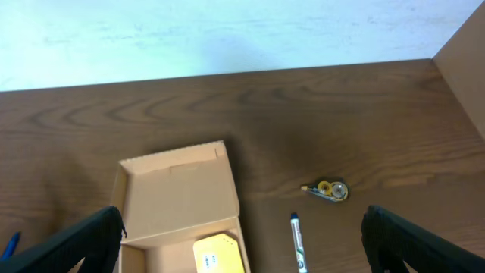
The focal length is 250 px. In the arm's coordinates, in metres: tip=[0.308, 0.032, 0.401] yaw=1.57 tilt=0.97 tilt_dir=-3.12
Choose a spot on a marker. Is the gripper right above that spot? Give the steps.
Marker: pixel (295, 221)
Going straight down, the gripper lands at: (247, 269)
Offset right in the picture ~ 0.094 m
Offset up in the picture ~ 0.084 m
Picture right, in the arm's axes = (cos(yaw), sin(yaw)) = (cos(1.57), sin(1.57)) = (0.001, 1.000)
Picture up, in the arm's axes = (-sin(yaw), cos(yaw)) = (-1.000, 0.001)
Move = offset right * picture right + offset up * picture up = 0.094 * (0.001, 1.000) + 0.084 * (-1.000, 0.001) = (-0.084, 0.094) m
Target = tip + move = (0.308, 0.032) + (-0.084, 0.094) = (0.224, 0.126) m
Distance to move = sqrt((-0.084)**2 + 0.094**2) = 0.126 m
Lined up (within 0.02 m)? 0.126 >= 0.02, so no
